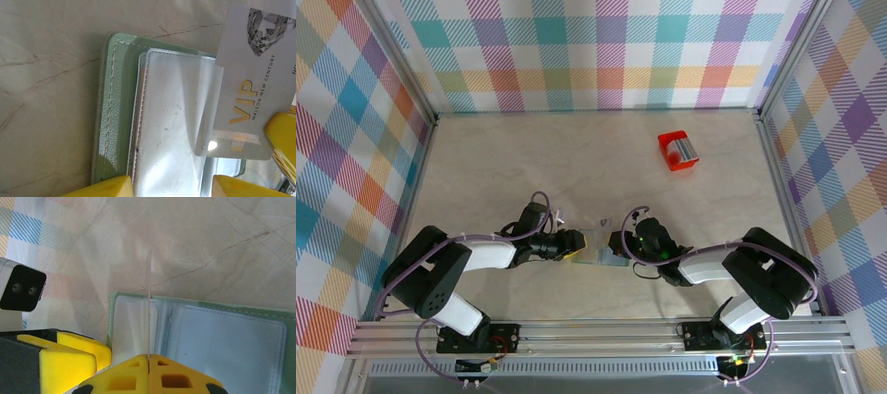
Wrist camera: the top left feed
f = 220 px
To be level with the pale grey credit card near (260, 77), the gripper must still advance 4.8 centimetres.
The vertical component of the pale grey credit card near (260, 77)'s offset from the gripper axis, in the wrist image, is 3.3 centimetres up.
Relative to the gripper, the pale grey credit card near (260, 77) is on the right.
